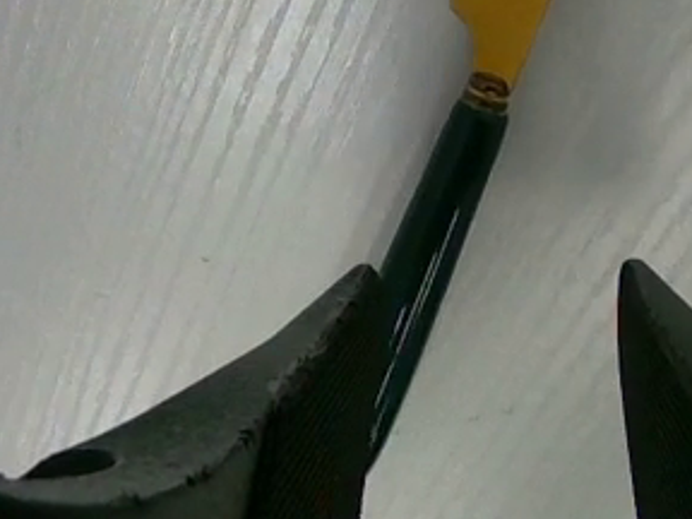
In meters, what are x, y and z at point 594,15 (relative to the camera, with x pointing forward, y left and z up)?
(0.147, -0.040, 0.040)

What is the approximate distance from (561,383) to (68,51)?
0.353 feet

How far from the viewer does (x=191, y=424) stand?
0.288 ft

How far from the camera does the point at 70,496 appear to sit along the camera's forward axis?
0.147 ft

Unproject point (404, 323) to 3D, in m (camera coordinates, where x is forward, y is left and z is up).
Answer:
(0.173, -0.011, -0.011)

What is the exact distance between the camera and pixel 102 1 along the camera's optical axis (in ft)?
0.527

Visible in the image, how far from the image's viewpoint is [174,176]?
0.174 m

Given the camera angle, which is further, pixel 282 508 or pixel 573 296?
pixel 573 296

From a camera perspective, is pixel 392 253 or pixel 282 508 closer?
pixel 282 508

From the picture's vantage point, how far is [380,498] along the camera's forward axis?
0.202m

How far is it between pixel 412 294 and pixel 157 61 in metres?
0.060

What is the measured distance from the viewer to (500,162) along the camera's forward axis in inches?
6.38

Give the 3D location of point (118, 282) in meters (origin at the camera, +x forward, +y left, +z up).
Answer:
(0.187, 0.042, -0.004)

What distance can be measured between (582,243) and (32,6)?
4.05 inches

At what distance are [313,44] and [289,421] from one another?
0.085 m

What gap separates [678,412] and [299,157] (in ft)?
0.312

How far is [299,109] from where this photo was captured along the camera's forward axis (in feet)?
0.539

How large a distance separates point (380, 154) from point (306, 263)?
0.026 metres

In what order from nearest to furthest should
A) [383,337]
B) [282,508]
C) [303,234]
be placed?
[282,508]
[383,337]
[303,234]

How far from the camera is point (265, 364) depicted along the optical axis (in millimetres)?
103

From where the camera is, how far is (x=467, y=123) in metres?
0.154

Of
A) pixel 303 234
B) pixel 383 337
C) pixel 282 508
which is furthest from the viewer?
pixel 303 234
